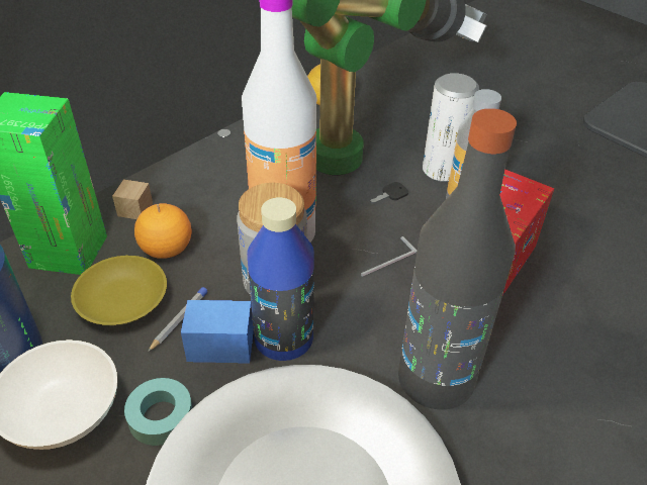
Compared with the bowl at 118,290, is the bottle at 281,283 farther from the camera?
Answer:
nope
Is the key at 392,192 in front of the spot at pixel 578,67, as seen from the camera?
Answer:
yep
In terms of distance from the camera, does the spot at pixel 628,285 exceed the spot at pixel 303,245?
Answer:
yep
